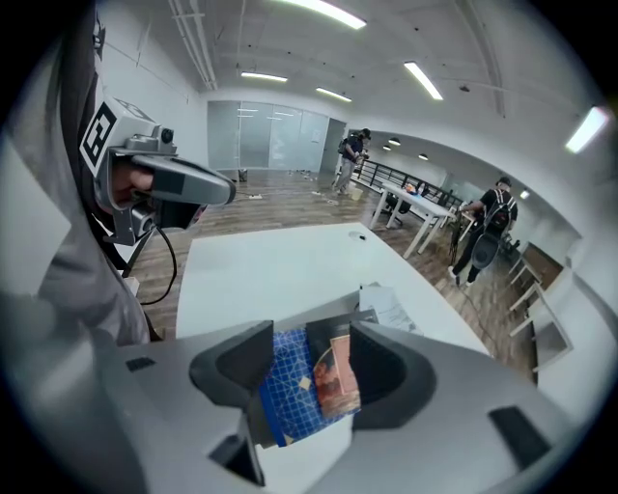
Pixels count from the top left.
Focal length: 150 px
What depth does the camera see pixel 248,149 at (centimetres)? about 403.1 centimetres
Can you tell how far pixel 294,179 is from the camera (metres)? about 3.995 metres
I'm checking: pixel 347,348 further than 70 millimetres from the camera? yes
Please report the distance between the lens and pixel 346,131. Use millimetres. about 4706 millimetres
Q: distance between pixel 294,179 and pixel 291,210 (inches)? about 85.0 inches
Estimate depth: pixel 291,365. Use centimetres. about 10.7 centimetres
